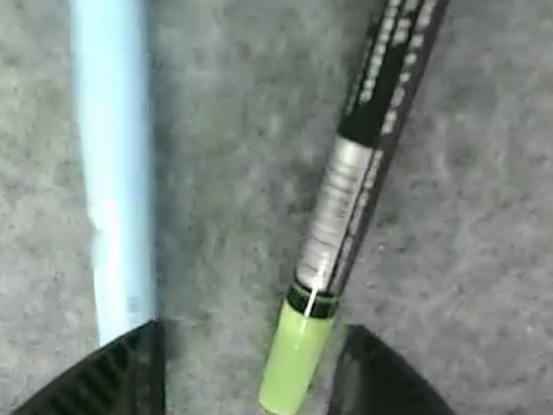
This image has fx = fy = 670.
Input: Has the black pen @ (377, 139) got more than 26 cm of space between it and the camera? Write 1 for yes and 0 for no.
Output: 0
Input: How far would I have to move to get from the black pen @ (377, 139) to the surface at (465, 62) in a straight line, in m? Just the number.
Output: 0.021
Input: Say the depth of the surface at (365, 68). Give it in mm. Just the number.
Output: 111
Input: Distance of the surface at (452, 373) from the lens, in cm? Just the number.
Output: 14.6
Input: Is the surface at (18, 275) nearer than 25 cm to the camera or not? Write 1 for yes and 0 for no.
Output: 1
